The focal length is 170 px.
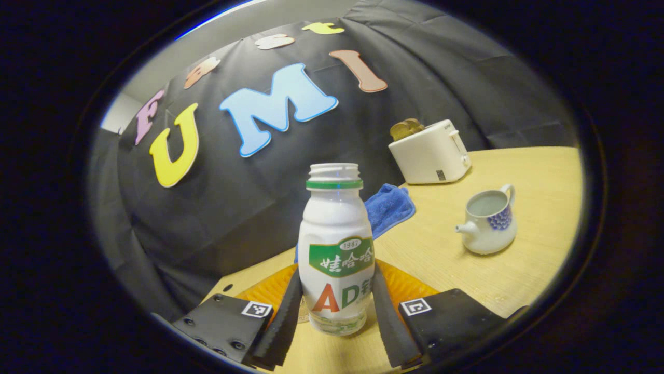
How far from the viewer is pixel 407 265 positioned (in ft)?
0.676

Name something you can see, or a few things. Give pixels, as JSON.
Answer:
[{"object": "water bottle", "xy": [336, 249]}, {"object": "wooden table", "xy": [519, 249]}]

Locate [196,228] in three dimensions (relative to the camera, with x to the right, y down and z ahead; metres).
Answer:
(-0.556, 0.174, 0.476)

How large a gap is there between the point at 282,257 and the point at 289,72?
0.773 metres

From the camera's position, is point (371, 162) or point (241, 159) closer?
point (241, 159)

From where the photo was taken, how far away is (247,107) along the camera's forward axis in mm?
463

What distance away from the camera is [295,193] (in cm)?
54.3

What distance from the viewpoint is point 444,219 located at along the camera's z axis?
26.4 cm

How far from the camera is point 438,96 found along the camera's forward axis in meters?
0.550

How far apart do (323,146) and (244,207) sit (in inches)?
14.15

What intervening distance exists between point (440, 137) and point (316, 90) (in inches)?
17.86

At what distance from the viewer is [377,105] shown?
0.563 m

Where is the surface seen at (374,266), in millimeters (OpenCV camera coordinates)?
(29, 66, 113)

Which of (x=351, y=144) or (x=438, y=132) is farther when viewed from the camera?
(x=351, y=144)

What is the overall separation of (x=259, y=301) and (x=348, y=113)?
0.617 metres

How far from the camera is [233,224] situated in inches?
20.15

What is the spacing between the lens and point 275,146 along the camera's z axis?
50.6 centimetres
